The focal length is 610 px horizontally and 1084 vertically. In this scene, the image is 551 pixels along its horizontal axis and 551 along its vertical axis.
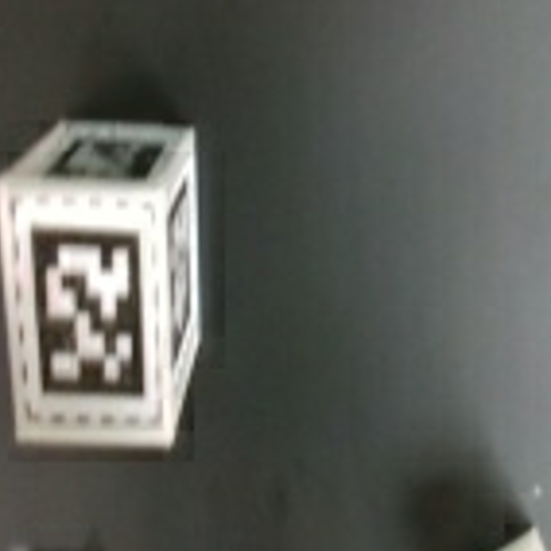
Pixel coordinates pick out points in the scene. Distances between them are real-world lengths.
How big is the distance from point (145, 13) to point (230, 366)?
5.1cm

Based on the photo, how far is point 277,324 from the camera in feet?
0.50

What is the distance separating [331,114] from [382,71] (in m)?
0.01

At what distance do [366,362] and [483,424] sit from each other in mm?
32

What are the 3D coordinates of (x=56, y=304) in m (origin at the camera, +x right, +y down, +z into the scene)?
(-0.042, 0.003, 0.121)

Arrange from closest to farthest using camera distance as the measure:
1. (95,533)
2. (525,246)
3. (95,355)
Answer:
(95,355)
(525,246)
(95,533)

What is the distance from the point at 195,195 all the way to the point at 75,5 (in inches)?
1.37

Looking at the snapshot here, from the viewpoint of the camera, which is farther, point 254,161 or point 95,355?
point 254,161

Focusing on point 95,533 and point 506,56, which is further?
point 95,533

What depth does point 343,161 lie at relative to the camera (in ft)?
0.47

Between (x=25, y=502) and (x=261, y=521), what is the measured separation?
0.06 m

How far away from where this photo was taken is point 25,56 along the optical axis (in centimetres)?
14.2

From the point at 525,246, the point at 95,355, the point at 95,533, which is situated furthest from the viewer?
the point at 95,533

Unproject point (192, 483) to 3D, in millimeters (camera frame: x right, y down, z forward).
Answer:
(-21, 30, 161)

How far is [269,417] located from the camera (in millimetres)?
156

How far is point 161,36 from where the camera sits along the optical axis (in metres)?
0.14

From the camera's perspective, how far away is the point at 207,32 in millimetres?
139

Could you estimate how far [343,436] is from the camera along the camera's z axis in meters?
0.16

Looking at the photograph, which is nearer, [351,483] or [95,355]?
[95,355]

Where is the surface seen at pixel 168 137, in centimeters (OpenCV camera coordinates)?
(-2.4, -1.7, 14.0)

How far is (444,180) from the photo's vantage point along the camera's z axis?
142 mm

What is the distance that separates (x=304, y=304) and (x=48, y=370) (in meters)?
0.06

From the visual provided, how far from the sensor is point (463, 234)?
0.14m
